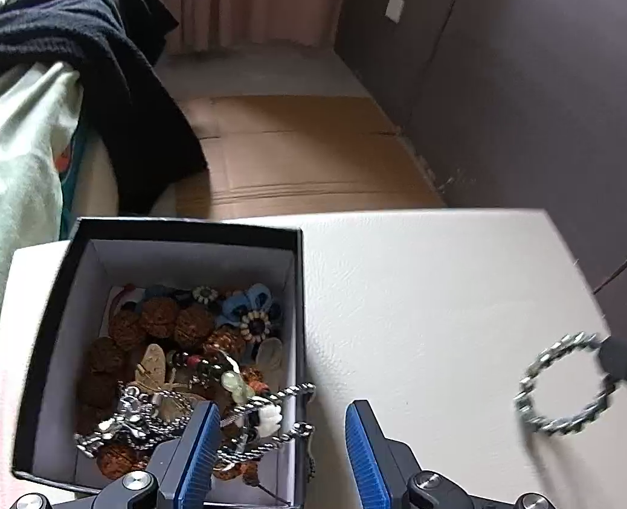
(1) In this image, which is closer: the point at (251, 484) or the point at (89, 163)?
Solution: the point at (251, 484)
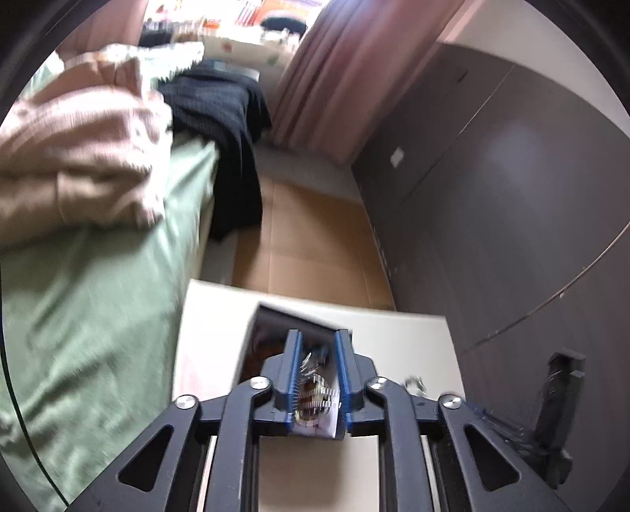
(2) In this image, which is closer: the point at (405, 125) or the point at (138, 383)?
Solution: the point at (138, 383)
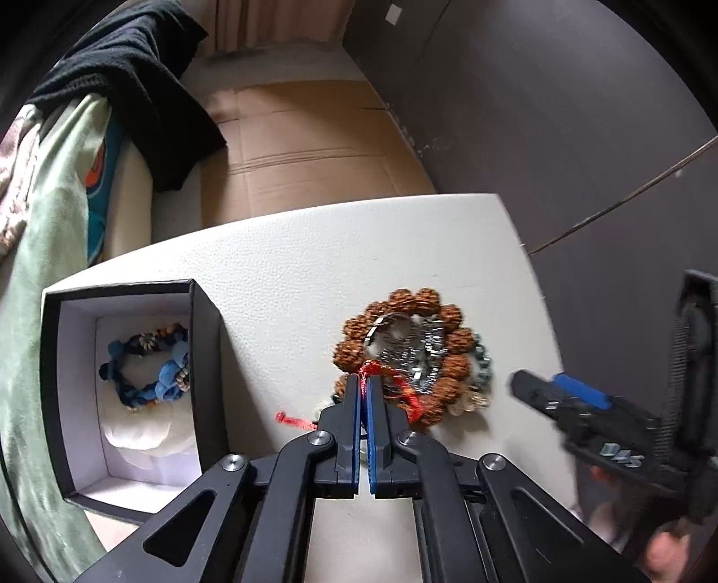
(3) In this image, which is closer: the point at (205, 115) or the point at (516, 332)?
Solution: the point at (516, 332)
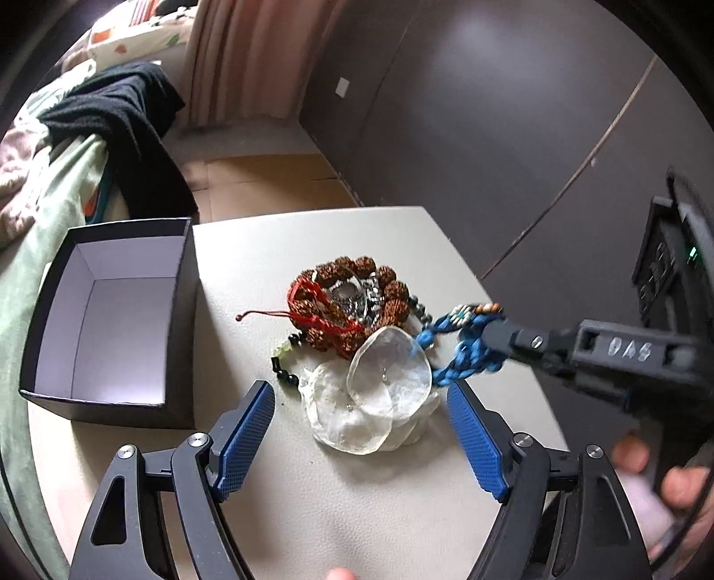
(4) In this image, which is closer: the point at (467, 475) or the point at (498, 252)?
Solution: the point at (467, 475)
